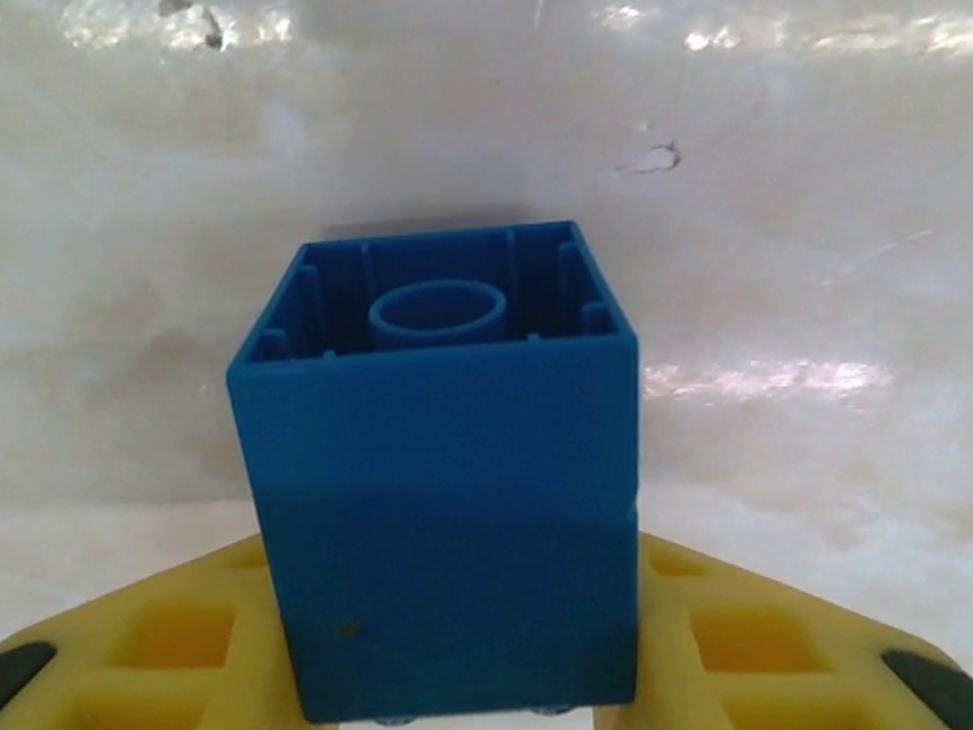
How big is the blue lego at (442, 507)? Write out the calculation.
Real span: about 5.0 cm
Opposite edges: (423, 233), (457, 713)
Apparent span = sqrt((457 - 423)^2 + (713 - 233)^2) = 481 px
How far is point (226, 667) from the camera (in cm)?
6.4
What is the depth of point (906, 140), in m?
0.09
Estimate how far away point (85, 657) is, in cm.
6.5
